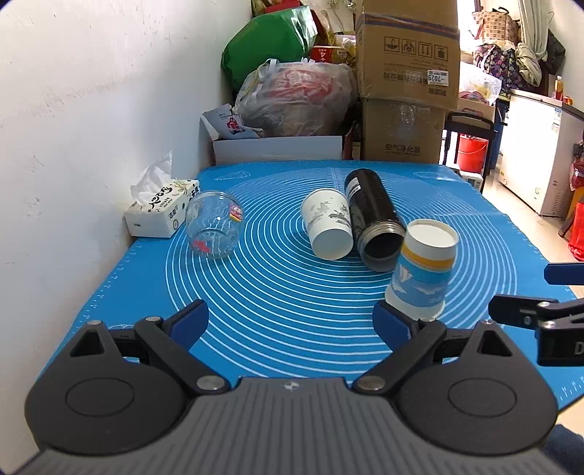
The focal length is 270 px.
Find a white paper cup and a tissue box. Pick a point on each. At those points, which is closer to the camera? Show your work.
White paper cup: at (325, 208), depth ≈ 33.2 cm
Tissue box: at (159, 218), depth ≈ 38.0 cm
Compare the depths: 33.2 < 38.0
Closer: white paper cup
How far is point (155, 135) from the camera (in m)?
0.46
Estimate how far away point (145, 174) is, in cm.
37.5
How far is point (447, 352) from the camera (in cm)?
8.0
